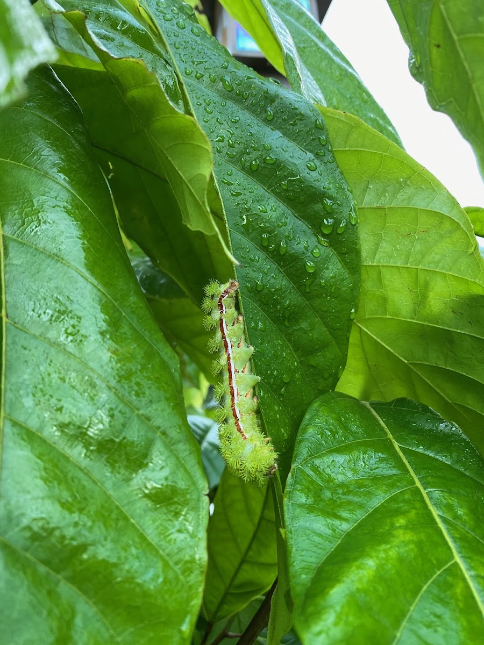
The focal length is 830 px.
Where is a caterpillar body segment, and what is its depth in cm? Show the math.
Location: (236, 388)
Edge pixels: (215, 281), (254, 483)
Apparent size = √((254 − 215)² + (483 − 281)²) = 206 px
True size ≈ 6.0 cm
Distance from the camera = focal length × true size / apparent size = 830 × 6.0 / 206 = 24.2 cm
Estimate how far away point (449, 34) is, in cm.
17.0
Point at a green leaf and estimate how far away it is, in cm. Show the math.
Location: (239, 547)
Edge pixels: (229, 615), (248, 484)
Apparent size = √((248 − 229)² + (615 − 484)²) = 132 px
True size ≈ 4.2 cm
Distance from the camera = focal length × true size / apparent size = 830 × 4.2 / 132 = 26.4 cm
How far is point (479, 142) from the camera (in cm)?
17.2
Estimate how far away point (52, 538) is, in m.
0.162
